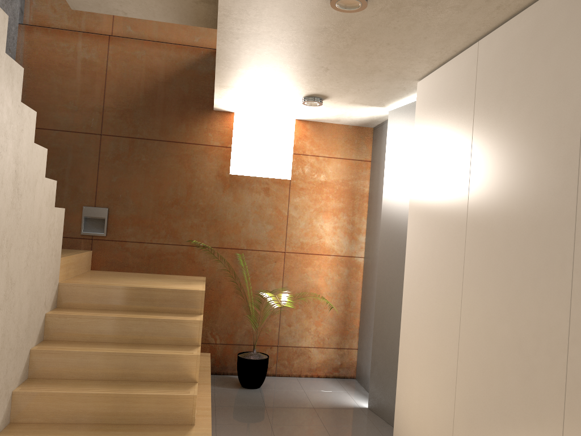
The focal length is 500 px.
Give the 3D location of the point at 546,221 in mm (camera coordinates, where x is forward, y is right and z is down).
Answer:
(2033, 1035, 13)

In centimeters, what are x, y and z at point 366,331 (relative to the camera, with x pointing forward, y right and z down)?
(481, 72, 108)

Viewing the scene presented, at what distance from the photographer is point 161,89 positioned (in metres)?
4.76

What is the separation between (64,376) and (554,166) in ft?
9.82

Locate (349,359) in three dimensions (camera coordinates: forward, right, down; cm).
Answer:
(502, 59, 141)

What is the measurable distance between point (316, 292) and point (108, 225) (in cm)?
207

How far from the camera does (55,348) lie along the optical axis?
321 cm

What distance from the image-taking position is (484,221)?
8.18ft

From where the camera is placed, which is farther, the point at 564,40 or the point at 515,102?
the point at 515,102

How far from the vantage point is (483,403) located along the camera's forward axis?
2.38 metres

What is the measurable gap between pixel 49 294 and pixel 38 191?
79 centimetres

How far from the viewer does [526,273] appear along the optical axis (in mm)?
2132

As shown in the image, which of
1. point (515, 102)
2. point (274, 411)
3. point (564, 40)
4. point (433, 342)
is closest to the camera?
point (564, 40)

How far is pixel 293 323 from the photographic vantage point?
16.2ft

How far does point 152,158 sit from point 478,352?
3.40 meters

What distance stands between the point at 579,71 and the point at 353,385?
3649 mm

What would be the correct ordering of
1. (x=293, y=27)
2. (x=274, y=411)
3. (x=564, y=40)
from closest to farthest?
(x=564, y=40), (x=293, y=27), (x=274, y=411)

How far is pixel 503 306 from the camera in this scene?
89.7 inches

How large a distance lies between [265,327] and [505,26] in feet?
11.2

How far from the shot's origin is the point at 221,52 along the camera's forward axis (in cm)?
321

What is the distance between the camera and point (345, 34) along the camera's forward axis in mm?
2778

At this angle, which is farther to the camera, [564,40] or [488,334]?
[488,334]

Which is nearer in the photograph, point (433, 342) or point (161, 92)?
point (433, 342)
